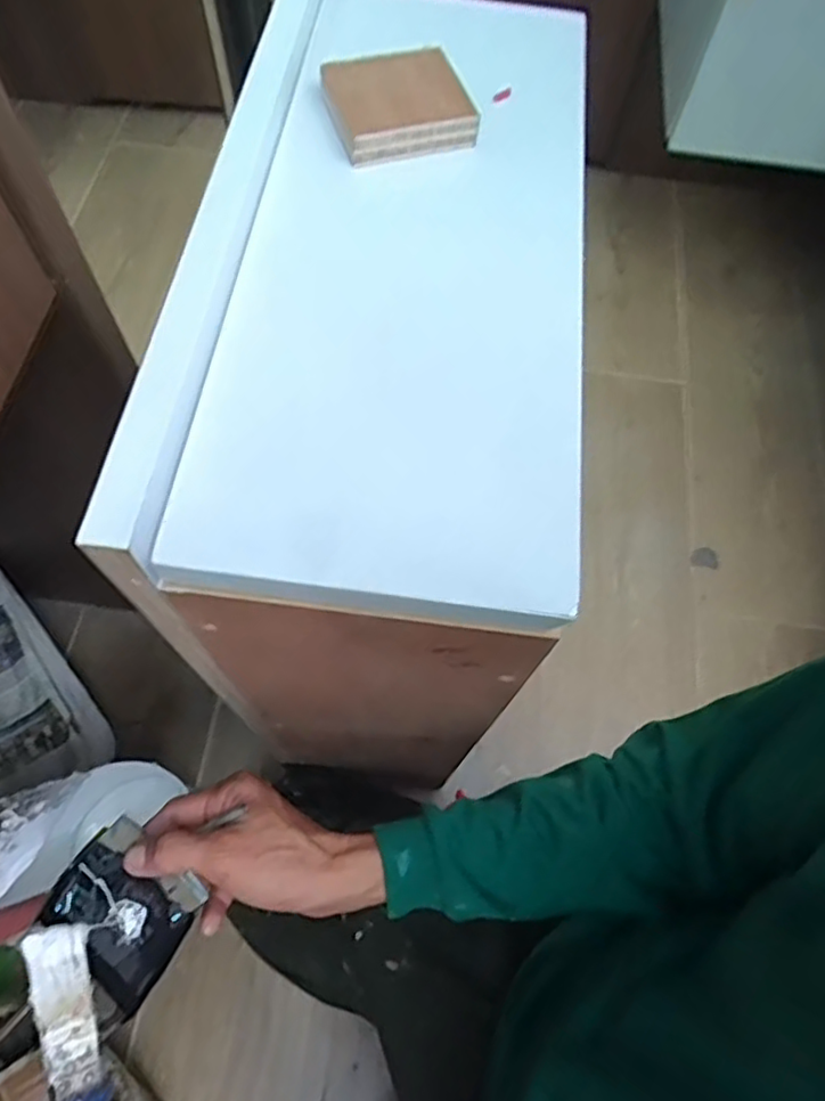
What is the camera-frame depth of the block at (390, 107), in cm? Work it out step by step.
Opposite edges: (331, 119), (469, 95)
Physical size across the view ≈ 7.8 cm
Size in the image = sqrt((469 - 331)^2 + (119 - 95)^2) = 140 px
Focal length ≈ 680 px
Distance from the camera = focal length * physical size / size in the image = 680 * 7.8 / 140 = 37.9 cm
